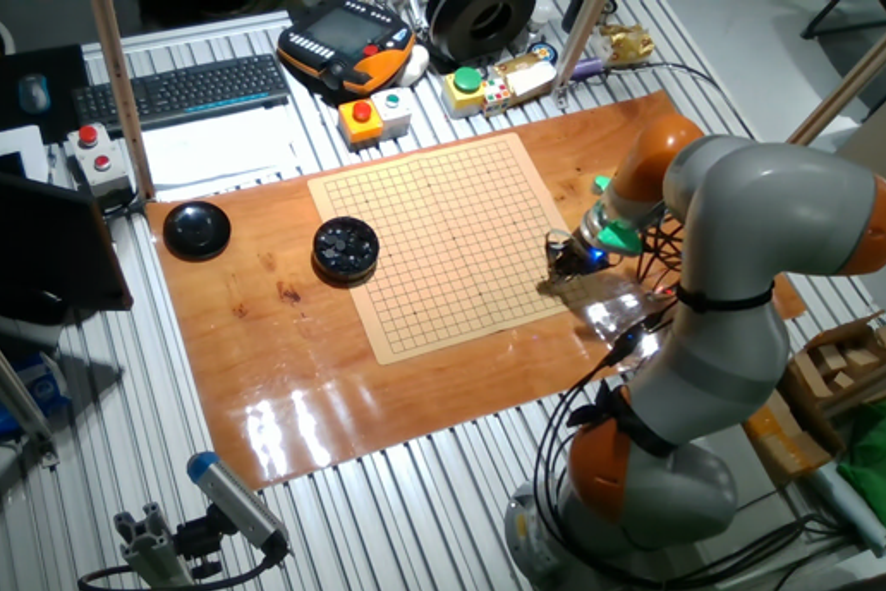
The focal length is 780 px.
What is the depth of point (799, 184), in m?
0.791
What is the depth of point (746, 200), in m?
0.804
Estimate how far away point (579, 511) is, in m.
1.009
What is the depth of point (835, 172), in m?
0.802
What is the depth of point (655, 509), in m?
0.959
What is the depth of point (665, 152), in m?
1.158
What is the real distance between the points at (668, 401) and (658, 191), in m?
0.408
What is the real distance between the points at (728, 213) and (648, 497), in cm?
36.1
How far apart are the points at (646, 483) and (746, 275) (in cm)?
28.4
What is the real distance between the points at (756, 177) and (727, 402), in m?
0.261
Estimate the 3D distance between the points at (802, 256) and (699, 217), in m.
0.109
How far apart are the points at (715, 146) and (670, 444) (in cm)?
38.4
